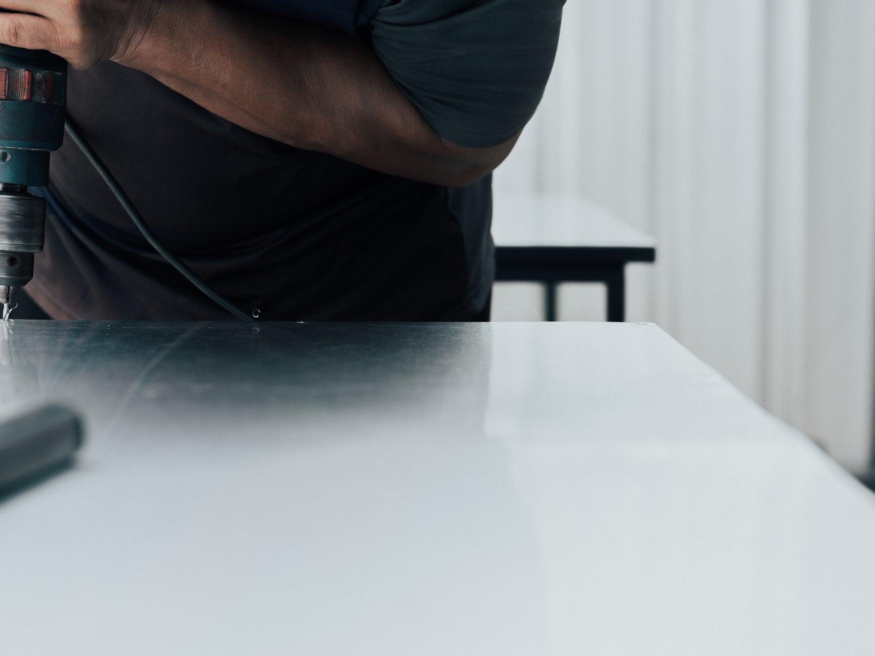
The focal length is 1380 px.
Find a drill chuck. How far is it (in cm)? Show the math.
Location: (10, 235)
Edges: (3, 302), (13, 187)
Size in pixels = √((13 - 3)² + (302 - 187)²) = 115 px
True size ≈ 7.2 cm
Distance = focal length × true size / size in pixels = 1380 × 7.2 / 115 = 86.4 cm
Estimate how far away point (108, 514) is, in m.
0.569
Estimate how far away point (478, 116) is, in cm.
95.1
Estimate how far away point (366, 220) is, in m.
1.143
